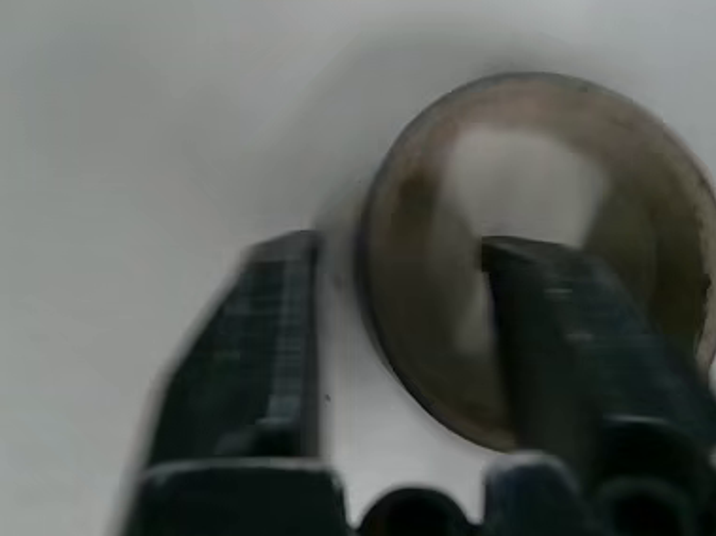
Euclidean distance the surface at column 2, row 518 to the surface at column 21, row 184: 1.8 in
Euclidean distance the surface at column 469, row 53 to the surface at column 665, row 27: 1.2 in
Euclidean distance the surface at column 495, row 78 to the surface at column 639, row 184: 1.1 in
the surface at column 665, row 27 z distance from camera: 4.4 in
